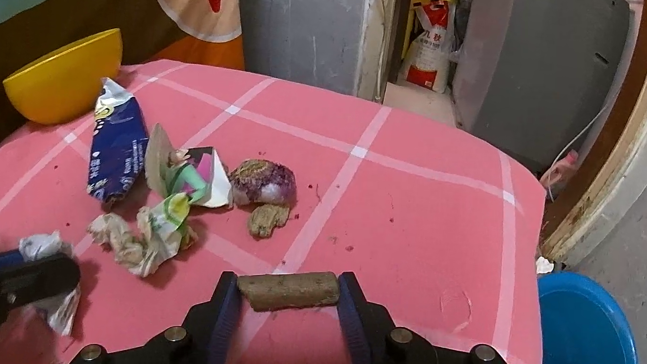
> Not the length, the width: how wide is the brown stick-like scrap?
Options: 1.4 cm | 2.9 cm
1.4 cm
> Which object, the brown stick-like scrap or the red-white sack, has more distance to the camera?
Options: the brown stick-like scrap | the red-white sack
the red-white sack
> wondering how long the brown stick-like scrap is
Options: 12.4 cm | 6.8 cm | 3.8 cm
3.8 cm
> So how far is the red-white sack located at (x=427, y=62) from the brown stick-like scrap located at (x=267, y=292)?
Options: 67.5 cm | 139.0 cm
139.0 cm
